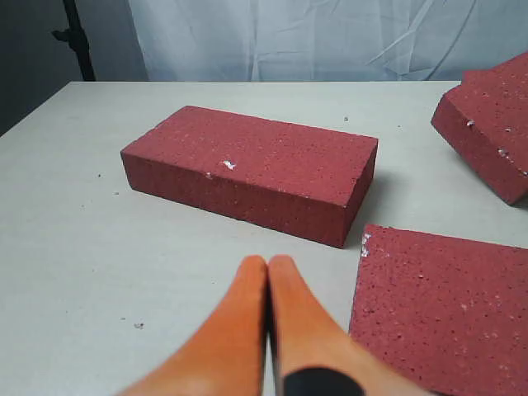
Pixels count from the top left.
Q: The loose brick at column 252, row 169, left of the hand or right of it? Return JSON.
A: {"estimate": "left"}
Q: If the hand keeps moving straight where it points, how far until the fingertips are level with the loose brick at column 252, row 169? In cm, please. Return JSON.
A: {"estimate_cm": 25.9}
